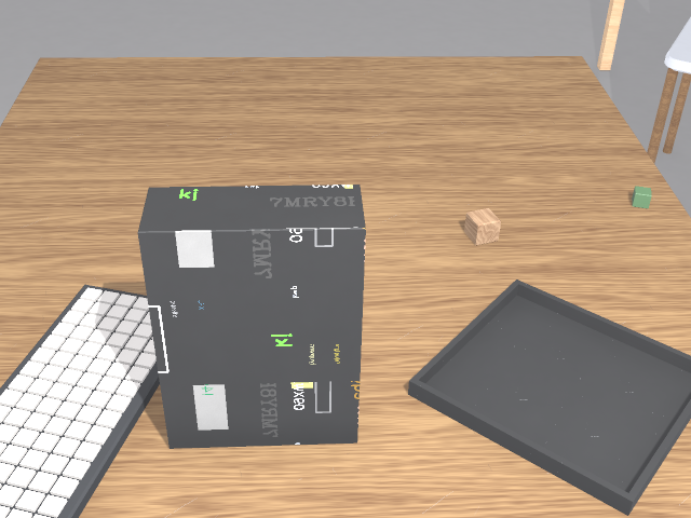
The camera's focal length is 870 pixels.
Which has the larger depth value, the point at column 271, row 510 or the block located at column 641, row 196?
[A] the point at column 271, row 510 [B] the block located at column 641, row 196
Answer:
[B] the block located at column 641, row 196
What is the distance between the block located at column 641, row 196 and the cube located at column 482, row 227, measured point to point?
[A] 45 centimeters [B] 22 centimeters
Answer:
[B] 22 centimeters
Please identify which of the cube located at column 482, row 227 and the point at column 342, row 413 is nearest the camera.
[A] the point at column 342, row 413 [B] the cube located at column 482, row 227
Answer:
[A] the point at column 342, row 413
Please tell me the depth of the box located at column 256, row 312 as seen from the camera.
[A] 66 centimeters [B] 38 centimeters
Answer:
[A] 66 centimeters
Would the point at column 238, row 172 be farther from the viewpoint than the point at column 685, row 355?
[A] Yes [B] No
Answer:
[A] Yes
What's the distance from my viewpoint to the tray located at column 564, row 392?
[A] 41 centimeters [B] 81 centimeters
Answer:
[B] 81 centimeters
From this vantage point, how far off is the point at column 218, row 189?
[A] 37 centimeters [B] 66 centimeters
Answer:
[B] 66 centimeters
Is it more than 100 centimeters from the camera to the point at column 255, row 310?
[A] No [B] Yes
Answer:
[A] No
